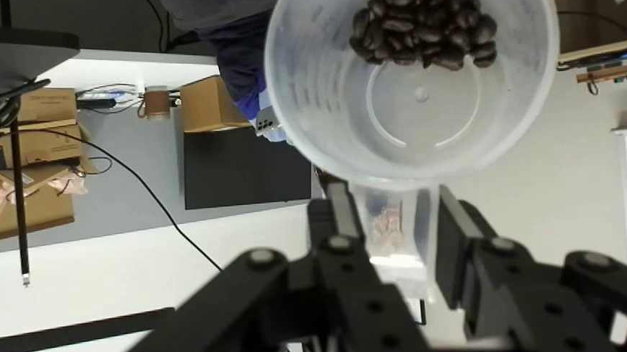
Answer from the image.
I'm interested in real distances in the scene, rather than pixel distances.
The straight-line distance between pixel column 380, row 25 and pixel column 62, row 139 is 1.83 m.
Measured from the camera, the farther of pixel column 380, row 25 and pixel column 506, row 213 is pixel column 506, row 213.
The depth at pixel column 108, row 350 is 2.19 m.
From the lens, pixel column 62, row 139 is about 1.78 m away.
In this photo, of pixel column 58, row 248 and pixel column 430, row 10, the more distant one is pixel column 58, row 248.
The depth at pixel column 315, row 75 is 0.18 m.
